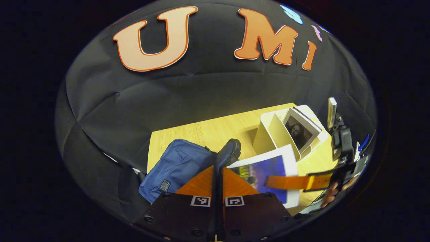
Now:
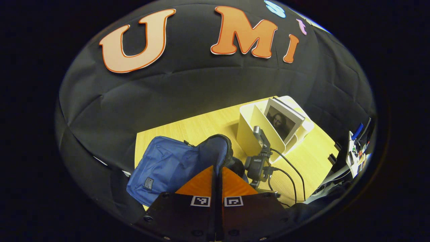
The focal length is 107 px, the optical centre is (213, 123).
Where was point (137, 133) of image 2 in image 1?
[152, 132]
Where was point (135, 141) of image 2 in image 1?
[149, 140]
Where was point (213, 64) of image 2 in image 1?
[236, 69]
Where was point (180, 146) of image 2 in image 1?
[200, 151]
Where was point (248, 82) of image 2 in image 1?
[267, 88]
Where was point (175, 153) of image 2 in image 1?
[195, 158]
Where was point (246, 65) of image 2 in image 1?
[267, 71]
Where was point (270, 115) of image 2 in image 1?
[288, 124]
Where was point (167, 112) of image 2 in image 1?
[185, 113]
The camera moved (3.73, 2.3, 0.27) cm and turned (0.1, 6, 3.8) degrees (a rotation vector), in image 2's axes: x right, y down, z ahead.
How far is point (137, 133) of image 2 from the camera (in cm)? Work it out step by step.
Same point in image 1: (152, 132)
Lens distortion: too large to triangulate
Estimated depth: about 56.5 cm
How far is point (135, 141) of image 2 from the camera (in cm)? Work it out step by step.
Same point in image 1: (149, 140)
Lens distortion: too large to triangulate
Estimated depth: about 55.7 cm
